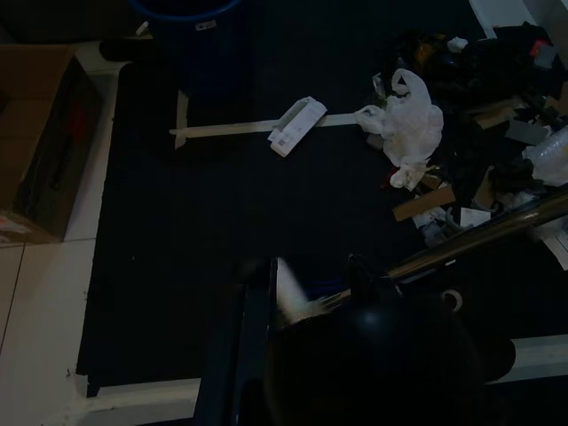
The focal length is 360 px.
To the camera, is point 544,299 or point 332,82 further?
point 332,82

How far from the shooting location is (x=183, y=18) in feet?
2.121

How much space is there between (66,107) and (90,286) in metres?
0.369

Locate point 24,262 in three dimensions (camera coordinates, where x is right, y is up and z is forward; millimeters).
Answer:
(-529, -100, 722)

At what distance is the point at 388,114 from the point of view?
2.463 ft

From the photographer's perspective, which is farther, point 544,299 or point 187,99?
point 187,99

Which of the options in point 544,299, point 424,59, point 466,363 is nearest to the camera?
point 466,363

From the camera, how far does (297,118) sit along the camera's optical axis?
81.1cm

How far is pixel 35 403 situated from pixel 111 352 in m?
0.141

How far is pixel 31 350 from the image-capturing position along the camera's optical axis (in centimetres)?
64.9

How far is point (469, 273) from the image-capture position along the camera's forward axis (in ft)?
2.155

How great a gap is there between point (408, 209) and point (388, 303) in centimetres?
65.3

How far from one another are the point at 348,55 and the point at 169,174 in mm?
531

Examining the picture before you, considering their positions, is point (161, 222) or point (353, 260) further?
point (161, 222)

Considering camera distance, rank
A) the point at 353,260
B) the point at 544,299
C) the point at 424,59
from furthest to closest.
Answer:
the point at 424,59
the point at 544,299
the point at 353,260

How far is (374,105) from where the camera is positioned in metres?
0.805

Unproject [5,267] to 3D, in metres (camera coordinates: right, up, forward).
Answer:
(-0.565, -0.111, 0.720)

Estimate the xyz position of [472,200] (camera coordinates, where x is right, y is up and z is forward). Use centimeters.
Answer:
(36.2, 2.4, 71.1)

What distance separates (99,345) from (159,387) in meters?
0.135

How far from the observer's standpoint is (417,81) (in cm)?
71.8

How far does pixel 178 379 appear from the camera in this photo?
2.006 ft

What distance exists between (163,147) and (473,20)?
86.3cm

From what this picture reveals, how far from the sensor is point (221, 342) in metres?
0.079
